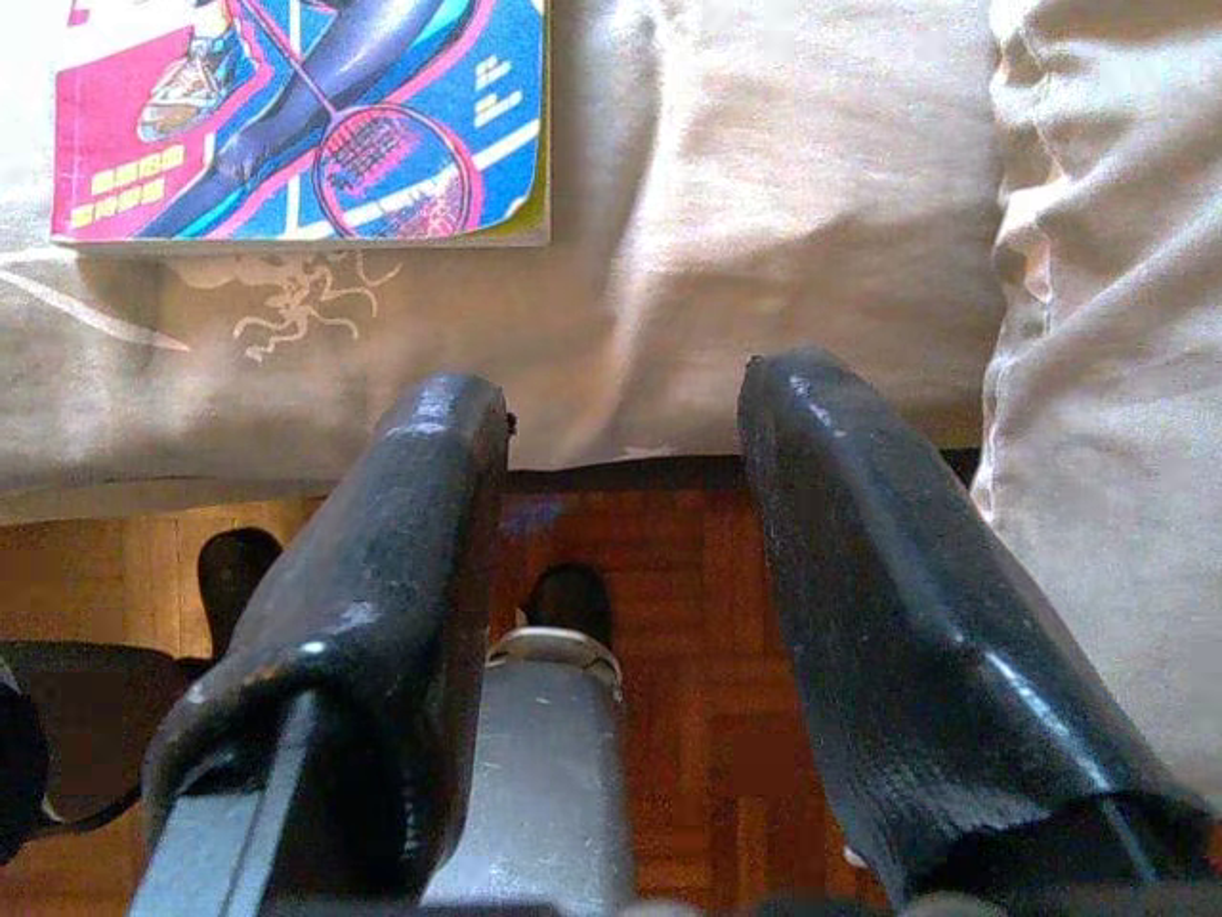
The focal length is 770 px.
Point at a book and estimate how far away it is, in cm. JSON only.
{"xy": [222, 125], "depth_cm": 23.0}
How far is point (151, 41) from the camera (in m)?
0.233
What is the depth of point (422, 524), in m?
0.063
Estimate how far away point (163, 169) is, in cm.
23.3
